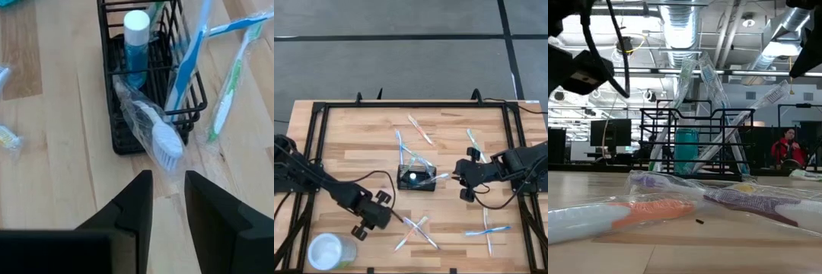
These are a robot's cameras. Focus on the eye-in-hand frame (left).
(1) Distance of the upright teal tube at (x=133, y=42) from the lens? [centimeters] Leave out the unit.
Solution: 22
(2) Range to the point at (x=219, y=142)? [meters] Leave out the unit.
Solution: 0.28
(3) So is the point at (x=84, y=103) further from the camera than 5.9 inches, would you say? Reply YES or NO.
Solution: YES
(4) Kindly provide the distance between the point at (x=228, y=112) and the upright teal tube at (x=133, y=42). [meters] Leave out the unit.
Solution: 0.15
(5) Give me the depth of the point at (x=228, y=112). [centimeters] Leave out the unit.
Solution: 29
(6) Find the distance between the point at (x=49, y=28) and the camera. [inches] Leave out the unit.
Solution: 13
